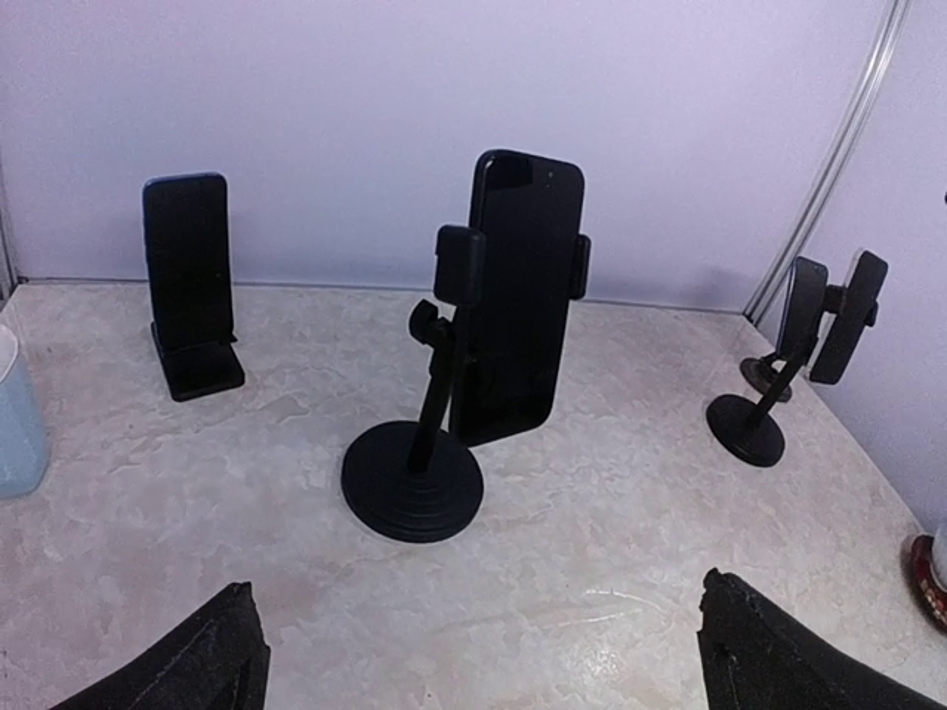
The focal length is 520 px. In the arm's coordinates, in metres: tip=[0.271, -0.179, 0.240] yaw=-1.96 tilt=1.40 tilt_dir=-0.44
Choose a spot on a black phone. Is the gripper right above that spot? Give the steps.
Black phone: pixel (527, 195)
Spot straight below the gripper: below the image
Gap right in the image ~ 0.020 m
Gap up in the image ~ 0.189 m
Image right, in the arm's axes = (cos(yaw), sin(yaw)) = (cos(-1.96), sin(-1.96)) = (-0.379, -0.925)
Image up, in the arm's axes = (-sin(yaw), cos(yaw)) = (0.925, -0.379)
Move = gap right * image right + gap up * image up = 0.020 * (-0.379, -0.925) + 0.189 * (0.925, -0.379) = (0.167, -0.090) m
Goal = tip + move = (0.271, -0.179) + (0.167, -0.090) = (0.438, -0.269) m
Distance to move = sqrt(0.167**2 + (-0.090)**2) = 0.190 m
Lined up (within 0.02 m)? 0.190 >= 0.02, so no
